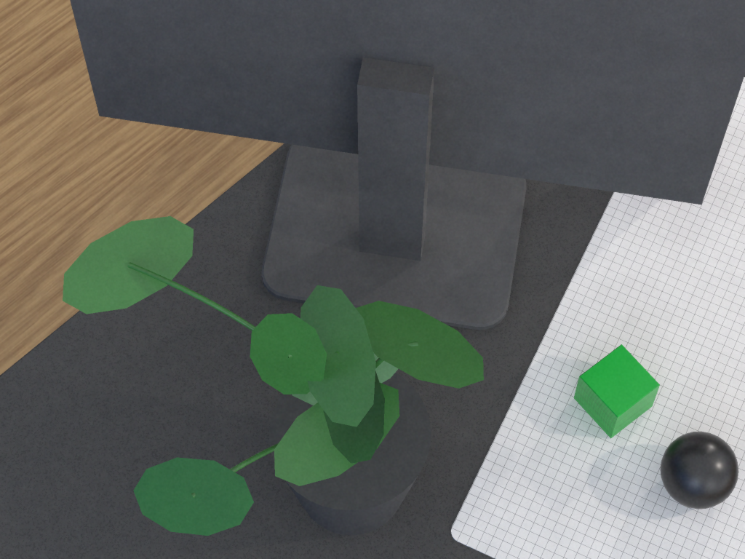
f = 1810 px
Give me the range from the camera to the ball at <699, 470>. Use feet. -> 4.8 feet.
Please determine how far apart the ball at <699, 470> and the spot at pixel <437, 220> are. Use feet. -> 1.1 feet.
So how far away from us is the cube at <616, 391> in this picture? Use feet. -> 4.9 feet.
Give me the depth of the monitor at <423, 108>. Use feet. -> 4.5 feet.
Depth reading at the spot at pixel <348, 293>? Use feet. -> 5.2 feet.
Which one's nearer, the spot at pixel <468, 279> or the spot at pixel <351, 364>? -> The spot at pixel <351, 364>.
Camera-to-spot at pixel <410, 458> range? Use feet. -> 4.6 feet.
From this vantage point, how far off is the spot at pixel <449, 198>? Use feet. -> 5.3 feet.
